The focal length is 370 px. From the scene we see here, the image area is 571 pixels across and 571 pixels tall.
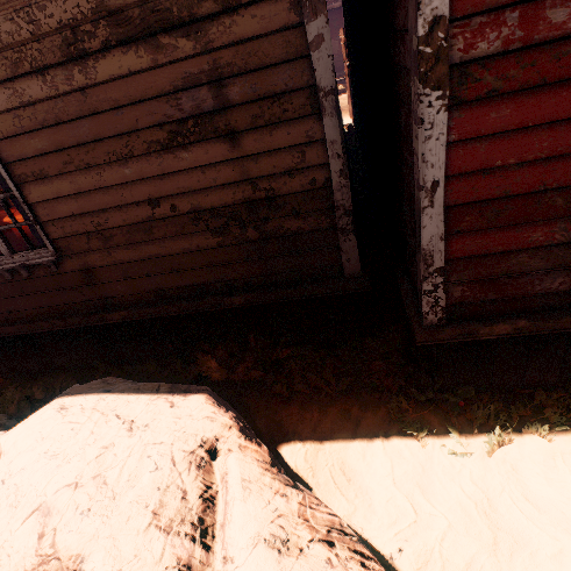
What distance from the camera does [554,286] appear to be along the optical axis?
2.87 metres

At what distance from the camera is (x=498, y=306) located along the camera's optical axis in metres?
3.03

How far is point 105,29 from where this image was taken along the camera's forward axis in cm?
301

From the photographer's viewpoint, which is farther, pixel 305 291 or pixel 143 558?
pixel 305 291

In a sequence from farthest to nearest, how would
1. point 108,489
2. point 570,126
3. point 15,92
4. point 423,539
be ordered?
point 15,92 → point 423,539 → point 108,489 → point 570,126

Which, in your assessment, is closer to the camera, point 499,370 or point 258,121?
point 258,121

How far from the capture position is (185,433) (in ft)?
9.80

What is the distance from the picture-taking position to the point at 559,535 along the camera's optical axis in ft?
8.56

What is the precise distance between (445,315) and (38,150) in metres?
4.09

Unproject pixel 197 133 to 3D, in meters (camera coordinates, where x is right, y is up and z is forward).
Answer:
(-0.80, 1.38, 3.38)

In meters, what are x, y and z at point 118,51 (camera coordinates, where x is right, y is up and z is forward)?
(-1.39, 1.94, 3.10)

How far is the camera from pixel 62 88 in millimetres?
3277

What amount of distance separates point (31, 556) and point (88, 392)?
1688 millimetres

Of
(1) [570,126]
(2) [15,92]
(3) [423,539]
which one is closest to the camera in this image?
(1) [570,126]

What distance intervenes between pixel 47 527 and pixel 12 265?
313 cm

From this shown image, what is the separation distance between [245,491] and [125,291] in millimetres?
2918

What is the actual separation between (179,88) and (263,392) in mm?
3184

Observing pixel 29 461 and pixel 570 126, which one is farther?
pixel 29 461

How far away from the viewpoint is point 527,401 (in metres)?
3.50

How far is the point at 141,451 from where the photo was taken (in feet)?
9.18

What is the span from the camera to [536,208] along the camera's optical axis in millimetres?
2571

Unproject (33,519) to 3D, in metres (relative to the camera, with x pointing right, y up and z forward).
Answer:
(-1.69, -1.56, 2.42)

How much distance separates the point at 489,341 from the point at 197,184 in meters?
3.08
